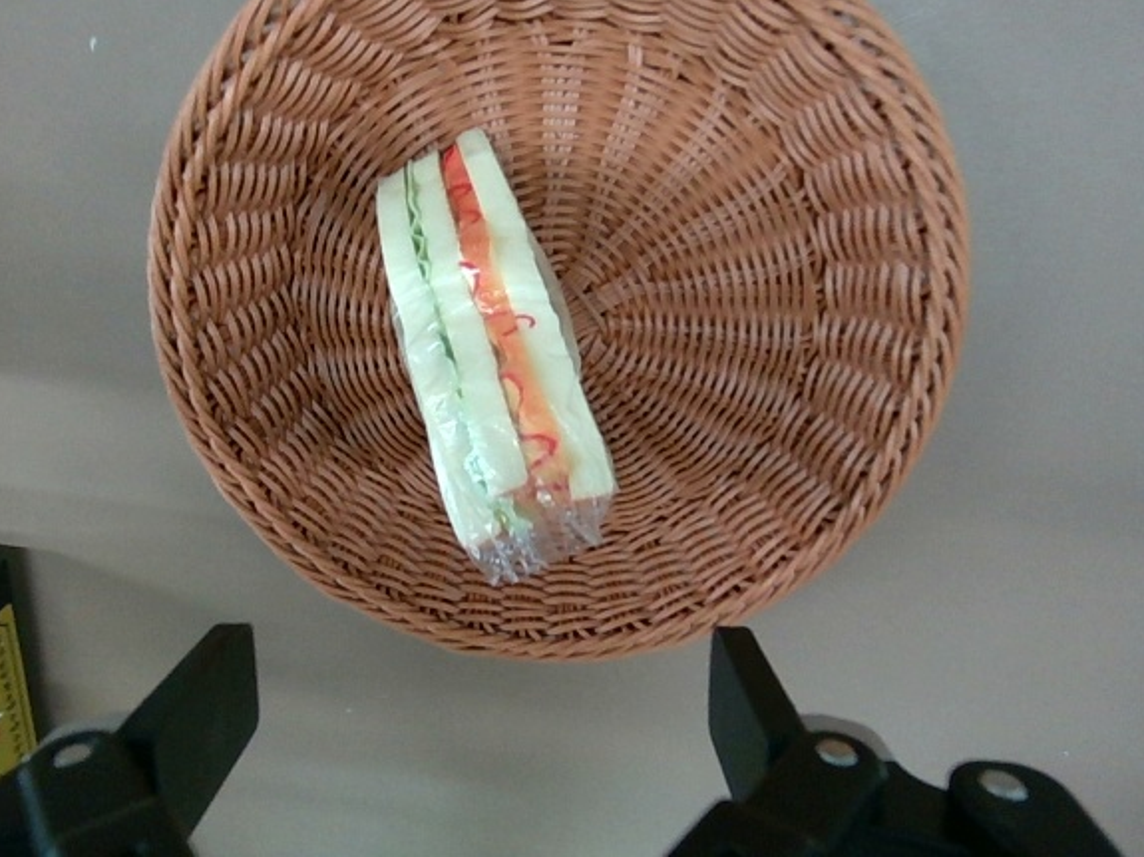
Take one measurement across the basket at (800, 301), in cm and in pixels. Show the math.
Real span ≈ 29.0 cm
Edges: (150, 281), (967, 281)
Span in pixels = 967 - 150 = 817 px
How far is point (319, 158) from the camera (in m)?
0.30
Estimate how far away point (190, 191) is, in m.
0.26
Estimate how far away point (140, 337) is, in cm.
34.7
